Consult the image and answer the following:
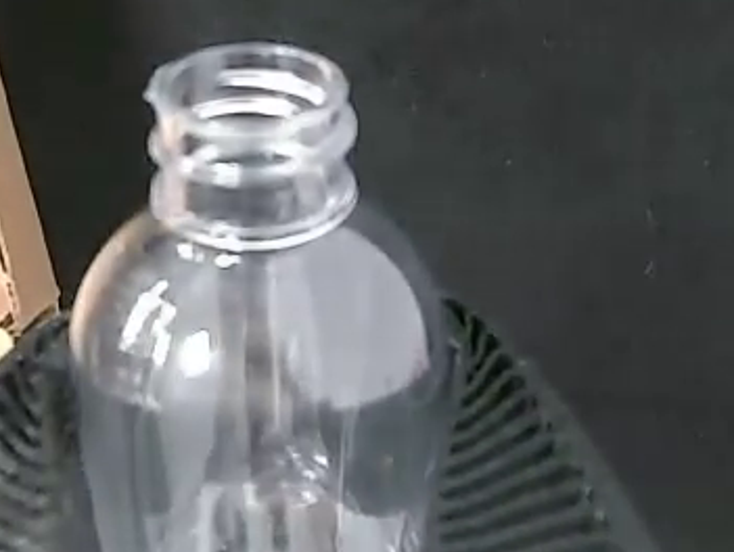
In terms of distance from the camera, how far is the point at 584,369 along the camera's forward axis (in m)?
0.240

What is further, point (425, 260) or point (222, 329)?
point (425, 260)

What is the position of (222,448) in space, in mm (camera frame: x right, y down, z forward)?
(-17, 20, 112)

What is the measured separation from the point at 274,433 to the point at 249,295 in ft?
0.054

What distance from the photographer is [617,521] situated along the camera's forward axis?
0.095 metres

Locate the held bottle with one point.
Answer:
(251, 168)

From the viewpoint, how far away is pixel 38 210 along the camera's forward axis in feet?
0.705

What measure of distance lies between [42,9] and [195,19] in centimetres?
3.5

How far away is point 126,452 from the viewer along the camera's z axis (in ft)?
0.369

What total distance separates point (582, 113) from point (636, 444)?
0.271 ft

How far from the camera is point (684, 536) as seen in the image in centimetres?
24.9

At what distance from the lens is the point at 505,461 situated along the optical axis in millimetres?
104

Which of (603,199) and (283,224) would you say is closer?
(283,224)

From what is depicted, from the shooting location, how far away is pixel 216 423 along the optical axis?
11.1cm

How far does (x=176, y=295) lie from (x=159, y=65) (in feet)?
0.390

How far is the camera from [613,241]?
237 mm

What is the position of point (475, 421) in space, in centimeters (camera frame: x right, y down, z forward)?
(1.2, 1.6, 11.1)
